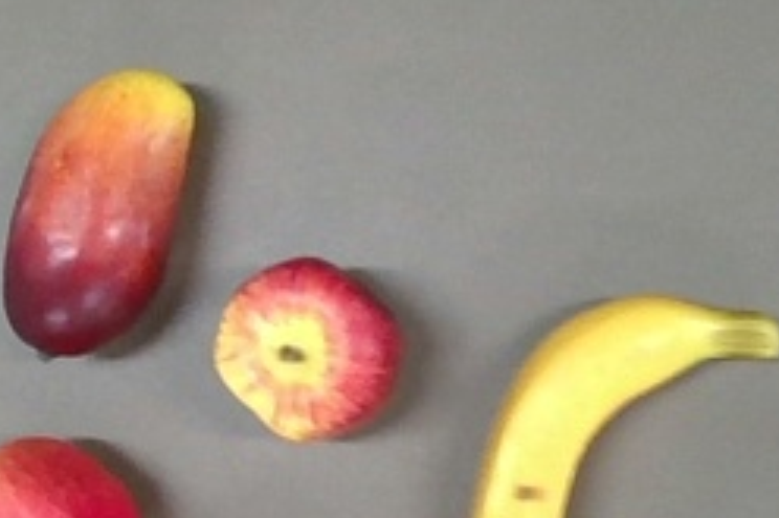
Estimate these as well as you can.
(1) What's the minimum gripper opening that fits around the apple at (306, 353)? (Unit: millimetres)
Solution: 70 mm
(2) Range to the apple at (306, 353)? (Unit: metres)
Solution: 0.445 m
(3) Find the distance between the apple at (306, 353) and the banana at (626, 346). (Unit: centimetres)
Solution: 11.9 cm
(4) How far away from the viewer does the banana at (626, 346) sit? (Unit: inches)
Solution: 17.8 in
